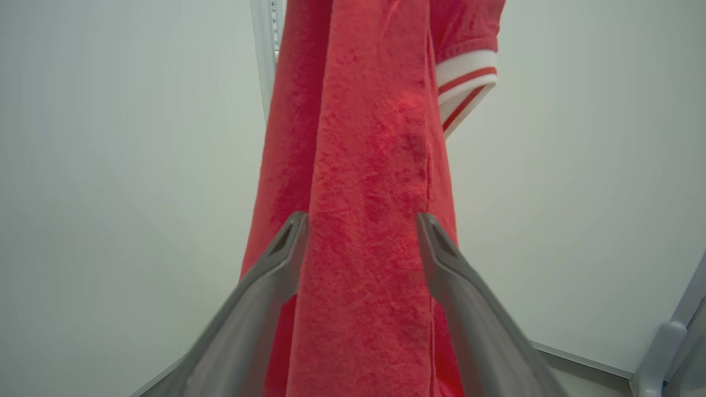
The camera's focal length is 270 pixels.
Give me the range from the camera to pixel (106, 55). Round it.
37 centimeters
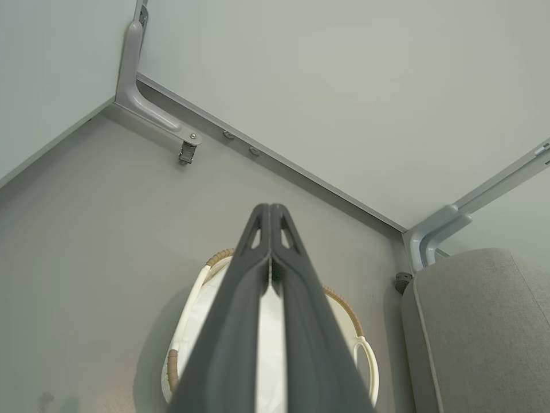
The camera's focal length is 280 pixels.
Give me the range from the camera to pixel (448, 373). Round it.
53 centimeters
